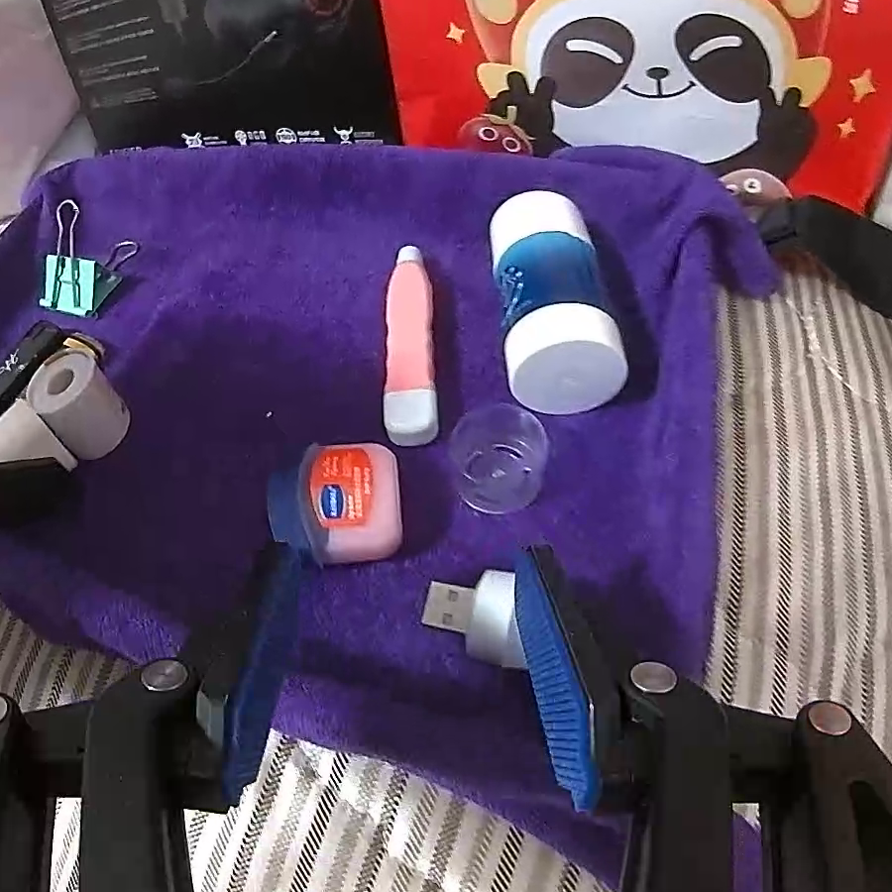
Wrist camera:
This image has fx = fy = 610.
Which of the pink tube or the Vaseline jar sits with a smaller gap to the image's upper border? The pink tube.
If I poke the left side of the Vaseline jar, as seen in the image, does it move closer to the blue-white bottle at pixel [554, 306]? Yes.
A robot computes the horizontal offset from the Vaseline jar to the blue-white bottle at pixel [554, 306] in image pixels, with x increasing rightward. Is that offset negative or positive? Positive.
With y pointing up, when moving the mouse from the Vaseline jar to the pink tube, is the vertical offset positive or negative? Positive.
